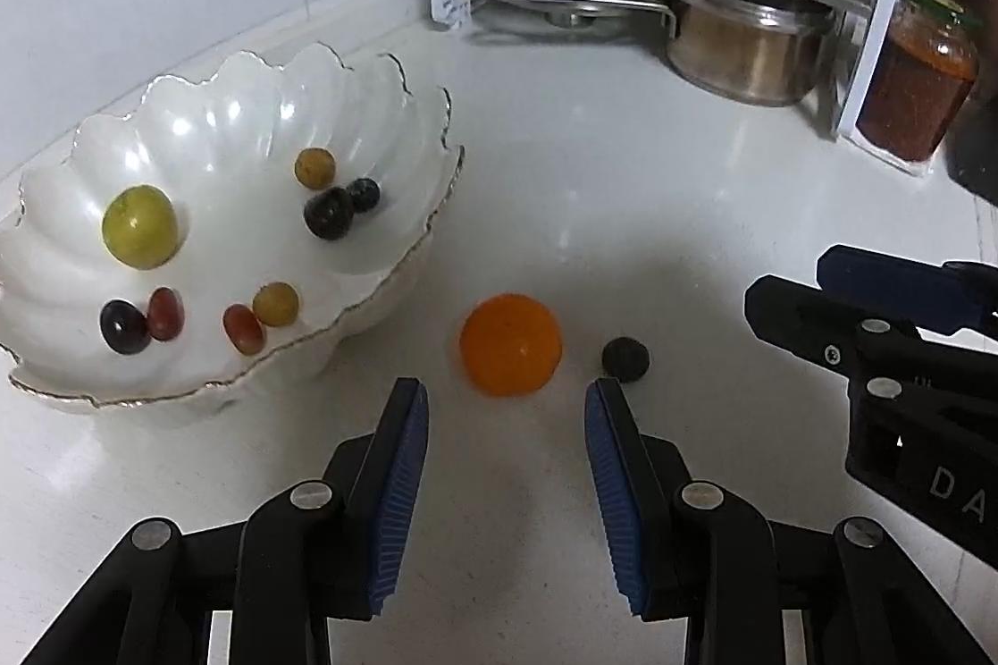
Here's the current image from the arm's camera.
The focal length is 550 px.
estimated width of the orange at (509,341) ... 4 centimeters.
far object the orange at (509,341) vs the jar at (926,71) ... The jar.
the white scalloped bowl at (216,144) observed depth ... 35 centimeters.
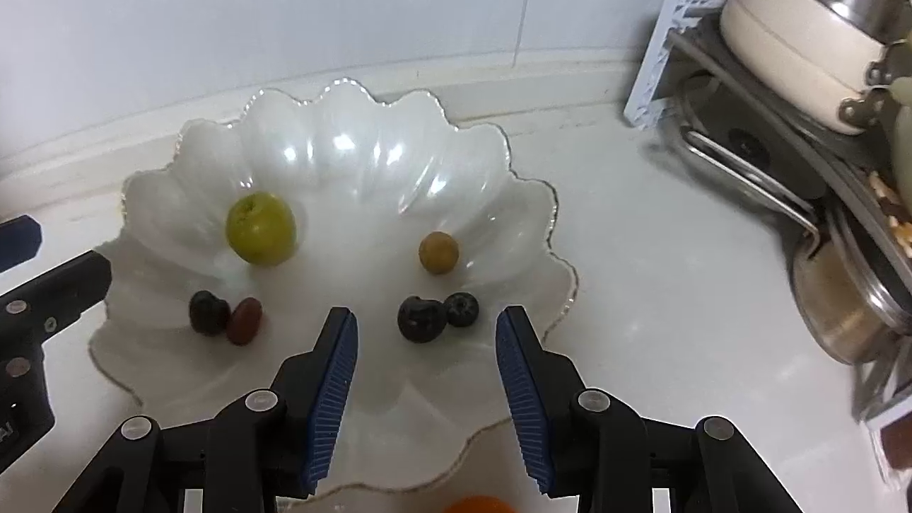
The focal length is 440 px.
estimated width of the small dark fruit at (421,319) ... 3 centimeters.
far object the small dark fruit at (421,319) vs the scalloped white bowl at (370,175) ... The scalloped white bowl.
